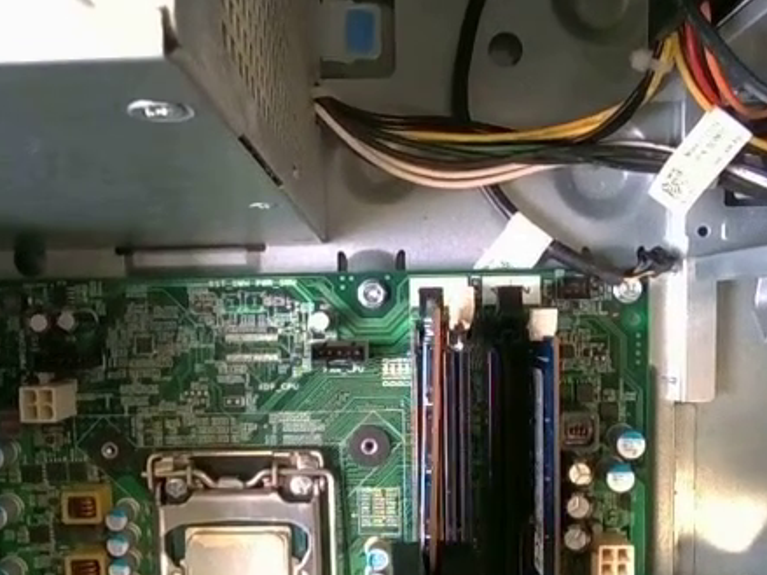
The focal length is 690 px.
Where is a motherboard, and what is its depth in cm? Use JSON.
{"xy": [86, 476], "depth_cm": 19.8}
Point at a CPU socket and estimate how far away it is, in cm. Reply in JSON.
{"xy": [245, 516], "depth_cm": 19.5}
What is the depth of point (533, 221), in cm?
20.3
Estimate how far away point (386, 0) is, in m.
0.198
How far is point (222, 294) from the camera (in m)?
0.196
